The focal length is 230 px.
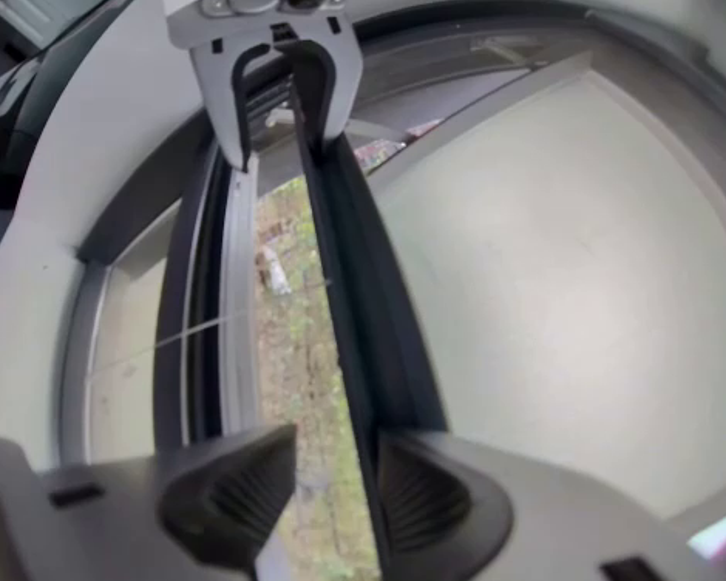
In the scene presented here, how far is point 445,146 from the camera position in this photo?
473 mm

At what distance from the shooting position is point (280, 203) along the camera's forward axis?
90.46 inches

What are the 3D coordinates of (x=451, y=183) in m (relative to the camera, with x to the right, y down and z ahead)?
(0.180, -0.215, 0.446)

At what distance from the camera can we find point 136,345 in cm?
54.3

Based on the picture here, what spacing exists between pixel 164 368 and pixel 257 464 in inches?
6.57

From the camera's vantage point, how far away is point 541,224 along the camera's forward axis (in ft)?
1.094

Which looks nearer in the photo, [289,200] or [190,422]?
[190,422]

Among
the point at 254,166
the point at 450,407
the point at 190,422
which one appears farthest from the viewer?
the point at 254,166

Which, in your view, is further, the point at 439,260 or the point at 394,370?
the point at 439,260

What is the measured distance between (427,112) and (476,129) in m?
0.110

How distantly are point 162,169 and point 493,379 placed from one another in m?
0.748

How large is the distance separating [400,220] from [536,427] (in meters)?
0.443

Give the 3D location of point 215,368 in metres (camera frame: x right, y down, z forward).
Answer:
(-0.118, 0.062, 0.158)

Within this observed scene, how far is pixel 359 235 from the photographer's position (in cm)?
14.3

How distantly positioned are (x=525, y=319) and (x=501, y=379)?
9.6cm

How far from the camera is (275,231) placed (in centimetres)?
215.9

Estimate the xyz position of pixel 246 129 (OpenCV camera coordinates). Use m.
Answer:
(-0.079, -0.118, 0.138)

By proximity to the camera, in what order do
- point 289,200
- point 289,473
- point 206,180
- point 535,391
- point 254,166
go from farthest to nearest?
point 289,200, point 254,166, point 535,391, point 206,180, point 289,473

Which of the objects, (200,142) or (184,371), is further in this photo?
(200,142)

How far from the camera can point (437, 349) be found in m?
0.377

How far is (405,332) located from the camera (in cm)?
11.8

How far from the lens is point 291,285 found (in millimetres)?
1850

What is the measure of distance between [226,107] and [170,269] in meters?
0.186
